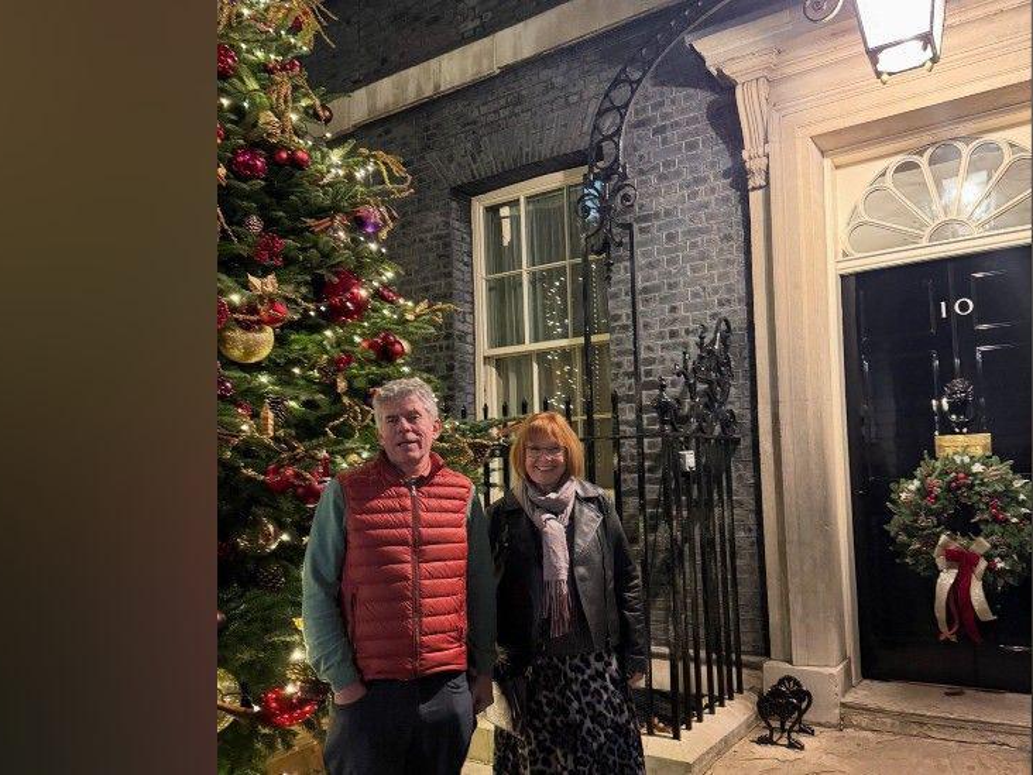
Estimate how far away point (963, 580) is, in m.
2.893
